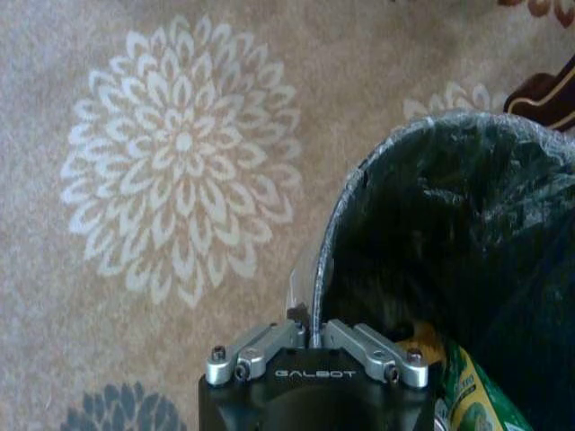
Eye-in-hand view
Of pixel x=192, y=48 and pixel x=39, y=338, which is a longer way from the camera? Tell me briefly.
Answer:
Pixel x=192, y=48 is deeper.
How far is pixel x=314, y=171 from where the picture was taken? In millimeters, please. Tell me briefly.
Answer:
Somewhere near 570 mm.
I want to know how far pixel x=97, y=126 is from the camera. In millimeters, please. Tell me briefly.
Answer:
Around 587 mm.
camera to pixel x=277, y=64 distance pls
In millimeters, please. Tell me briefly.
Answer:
Around 626 mm.
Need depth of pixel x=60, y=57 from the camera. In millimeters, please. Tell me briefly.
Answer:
Pixel x=60, y=57 sits about 622 mm away.
